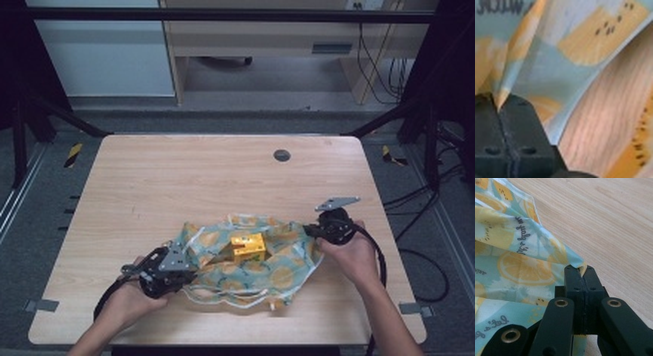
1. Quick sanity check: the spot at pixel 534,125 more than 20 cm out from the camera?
No
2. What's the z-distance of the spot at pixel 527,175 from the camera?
7.8 cm
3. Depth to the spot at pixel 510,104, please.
9.9 cm
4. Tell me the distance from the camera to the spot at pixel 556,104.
12.0 cm
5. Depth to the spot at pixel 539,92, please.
11.5 cm
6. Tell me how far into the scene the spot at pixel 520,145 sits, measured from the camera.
8.2 cm
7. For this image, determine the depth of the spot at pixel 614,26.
11.5 cm
